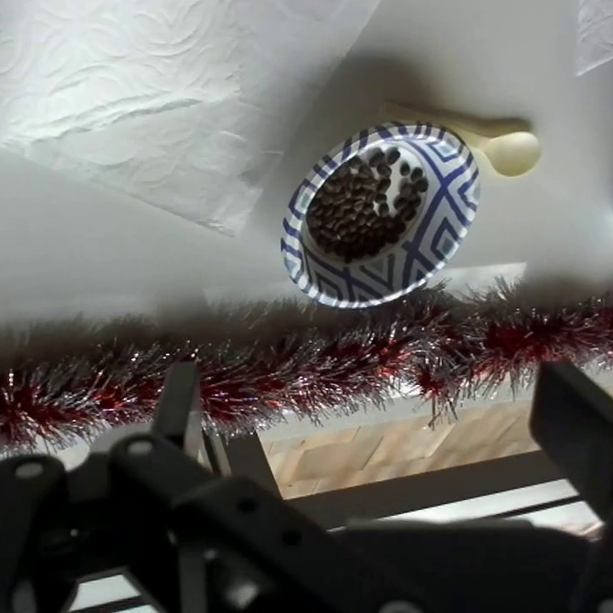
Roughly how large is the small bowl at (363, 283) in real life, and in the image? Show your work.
Real span ≈ 14.5 cm
Edge pixels: (301, 289), (459, 139)
Apparent span = √((459 - 301)² + (289 - 139)²) = 218 px
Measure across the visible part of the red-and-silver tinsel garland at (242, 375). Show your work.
Real span ≈ 10.3 cm
Edge pixels: (233, 309), (251, 428)
Apparent span = √((251 - 233)² + (428 - 309)²) = 120 px
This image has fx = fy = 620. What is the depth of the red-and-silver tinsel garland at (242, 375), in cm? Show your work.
Depth = focal length × real span / apparent span = 620 × 10.3 / 120 = 53.2 cm
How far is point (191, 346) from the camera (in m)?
0.506
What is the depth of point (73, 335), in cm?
46.7
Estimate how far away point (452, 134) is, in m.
0.410
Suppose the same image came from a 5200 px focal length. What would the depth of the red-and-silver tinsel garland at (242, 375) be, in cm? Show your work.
Depth = focal length × real span / apparent span = 5200 × 10.3 / 120 = 446.3 cm
